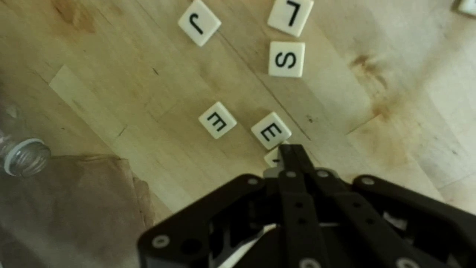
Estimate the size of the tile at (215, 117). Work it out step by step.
Physical size ≈ 1.9 cm
Endpoints: (208, 109), (227, 132)
Size in the image = √((227 − 208)² + (132 − 109)²) = 30 px
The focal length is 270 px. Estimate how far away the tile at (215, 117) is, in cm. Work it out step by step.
Distance = focal length × physical size / size in the image = 270 × 1.9 / 30 = 17.1 cm
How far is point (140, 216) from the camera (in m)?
0.221
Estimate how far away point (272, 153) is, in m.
0.178
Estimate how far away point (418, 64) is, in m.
0.142
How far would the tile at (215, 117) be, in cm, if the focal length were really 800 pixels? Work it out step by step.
Distance = focal length × physical size / size in the image = 800 × 1.9 / 30 = 50.7 cm
